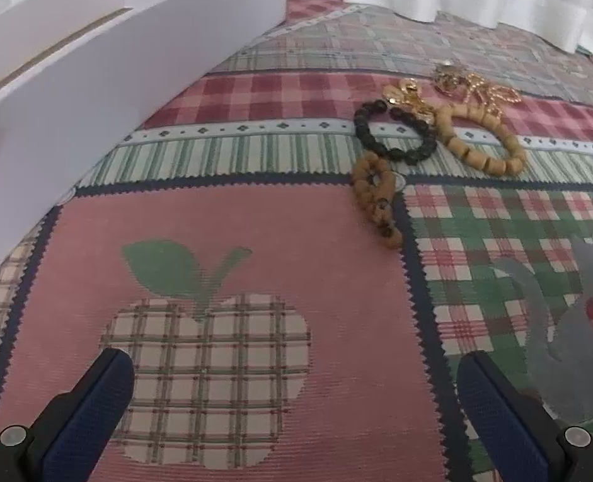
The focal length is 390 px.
distance camera to the long white open box at <76, 90> (cm) = 23.0
depth to pixel <329, 16> (cm) = 48.6
depth of pixel <344, 194> (cm) = 26.4
pixel <329, 16>–the long white open box at <76, 90> distance (cm) = 38.8
estimated 3D distance, pixel <344, 194> to pixel <106, 209> (cm) = 16.7
closest to lens, pixel <106, 209> or pixel <148, 462> = pixel <148, 462>
farthest of pixel <288, 212> and pixel <363, 153> = pixel <363, 153>
